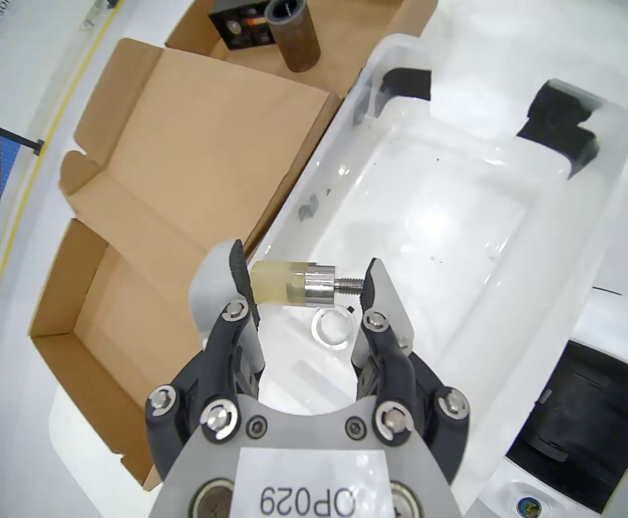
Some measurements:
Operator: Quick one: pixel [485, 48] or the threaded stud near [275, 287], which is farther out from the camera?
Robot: pixel [485, 48]
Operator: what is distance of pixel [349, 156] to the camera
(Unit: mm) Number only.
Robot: 237
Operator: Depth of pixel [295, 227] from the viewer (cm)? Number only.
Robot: 22.5
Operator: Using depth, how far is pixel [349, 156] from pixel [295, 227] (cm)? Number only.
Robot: 9.3
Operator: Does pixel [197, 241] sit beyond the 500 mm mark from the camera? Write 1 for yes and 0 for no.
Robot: 0
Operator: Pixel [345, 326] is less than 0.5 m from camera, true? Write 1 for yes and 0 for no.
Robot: 1
